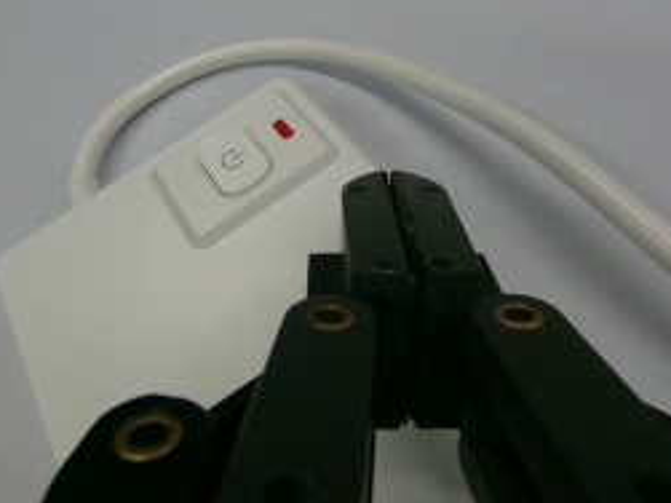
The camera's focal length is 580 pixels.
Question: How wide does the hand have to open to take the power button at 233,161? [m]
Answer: 0.012 m

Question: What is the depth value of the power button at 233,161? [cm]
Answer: 13.3 cm

